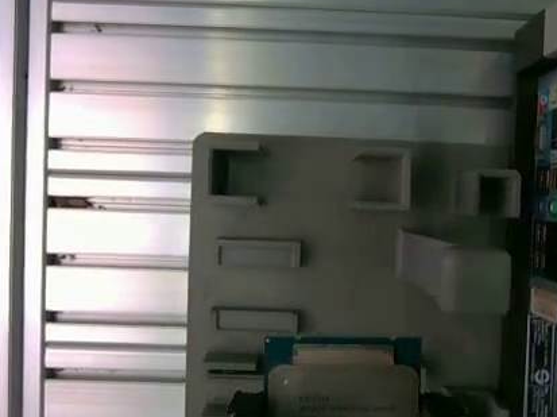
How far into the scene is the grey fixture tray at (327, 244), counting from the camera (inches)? 14.1 inches
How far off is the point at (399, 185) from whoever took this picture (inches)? 12.8 inches
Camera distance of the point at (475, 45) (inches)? 14.1 inches
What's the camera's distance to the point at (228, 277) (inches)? 14.1 inches
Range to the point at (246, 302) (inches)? 14.2 inches
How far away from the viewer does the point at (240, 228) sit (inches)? 14.1 inches
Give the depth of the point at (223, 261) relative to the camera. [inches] 13.8 inches
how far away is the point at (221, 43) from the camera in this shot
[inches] 14.3 inches
